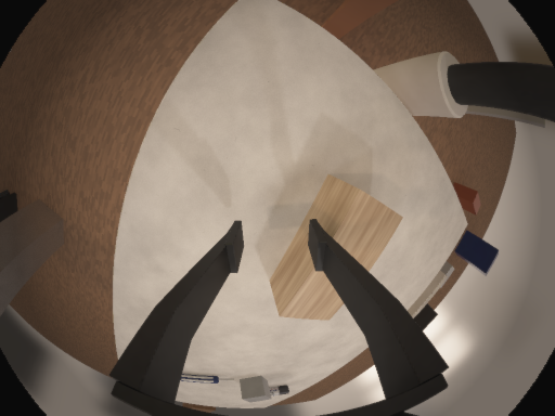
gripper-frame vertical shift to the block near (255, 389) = down by 0.360 m
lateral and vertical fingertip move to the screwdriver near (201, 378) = left by 0.144 m, then down by 0.323 m
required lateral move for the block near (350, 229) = right
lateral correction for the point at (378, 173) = right
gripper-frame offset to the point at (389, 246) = right by 0.144 m, then down by 0.056 m, then forward by 0.057 m
